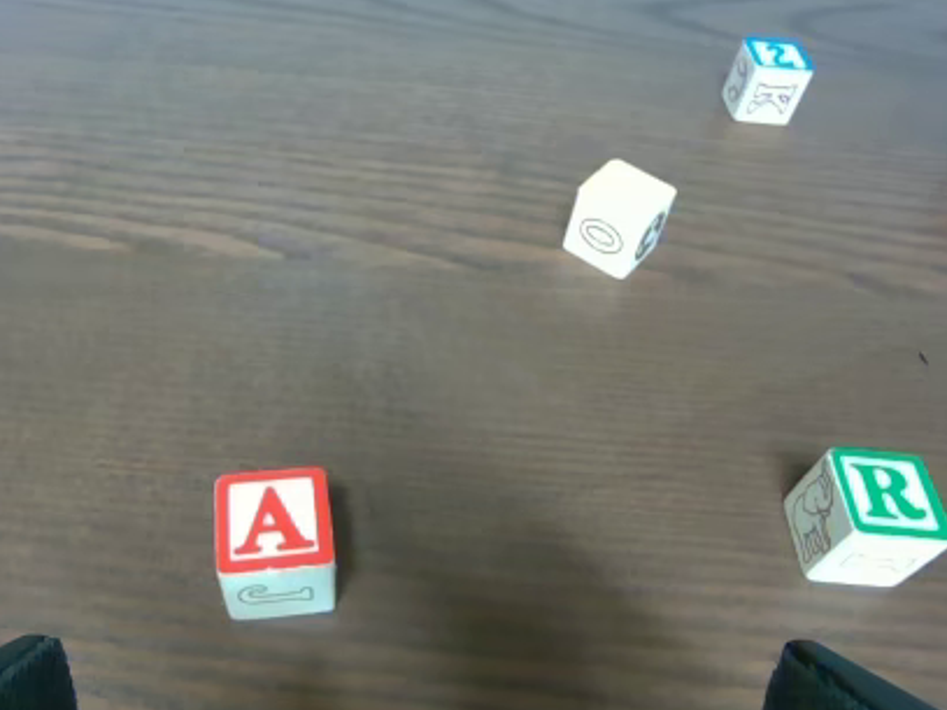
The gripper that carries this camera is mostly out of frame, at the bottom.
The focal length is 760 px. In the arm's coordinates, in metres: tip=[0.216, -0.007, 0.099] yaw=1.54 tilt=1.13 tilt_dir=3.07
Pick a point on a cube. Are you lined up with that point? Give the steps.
Cube: at (622, 208)
Spot straight below the gripper: below the image
Offset right in the image: about 0.087 m
Offset up in the image: about 0.209 m
Image right, in the arm's axes = (cos(yaw), sin(yaw)) = (cos(1.54), sin(1.54)) = (0.031, 1.000)
Image up, in the arm's axes = (-sin(yaw), cos(yaw)) = (-1.000, 0.031)
Move = offset right * image right + offset up * image up = 0.087 * (0.031, 1.000) + 0.209 * (-1.000, 0.031) = (-0.206, 0.093) m
New position = tip + move = (0.216, -0.007) + (-0.206, 0.093) = (0.010, 0.086) m
Distance to move = sqrt((-0.206)^2 + 0.093^2) = 0.226 m
Lined up (within 0.02 m)? 0.226 >= 0.02, so no
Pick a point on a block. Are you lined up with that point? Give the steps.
Block: at (864, 513)
Spot straight below the gripper: below the image
Offset right in the image: about 0.136 m
Offset up in the image: about 0.078 m
Image right, in the arm's axes = (cos(yaw), sin(yaw)) = (cos(1.54), sin(1.54)) = (0.031, 1.000)
Image up, in the arm's axes = (-sin(yaw), cos(yaw)) = (-1.000, 0.031)
Move = offset right * image right + offset up * image up = 0.136 * (0.031, 1.000) + 0.078 * (-1.000, 0.031) = (-0.074, 0.138) m
New position = tip + move = (0.216, -0.007) + (-0.074, 0.138) = (0.142, 0.131) m
Distance to move = sqrt((-0.074)^2 + 0.138^2) = 0.157 m
Lined up (within 0.02 m)? 0.157 >= 0.02, so no
